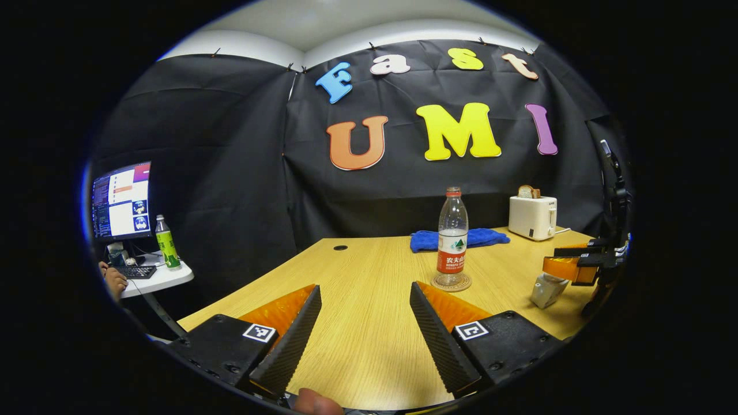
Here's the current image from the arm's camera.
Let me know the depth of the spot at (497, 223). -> 657 mm
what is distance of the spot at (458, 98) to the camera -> 630 mm
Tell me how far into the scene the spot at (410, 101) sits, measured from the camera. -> 694 mm
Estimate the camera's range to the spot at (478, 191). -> 653 mm
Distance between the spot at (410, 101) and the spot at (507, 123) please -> 476 mm
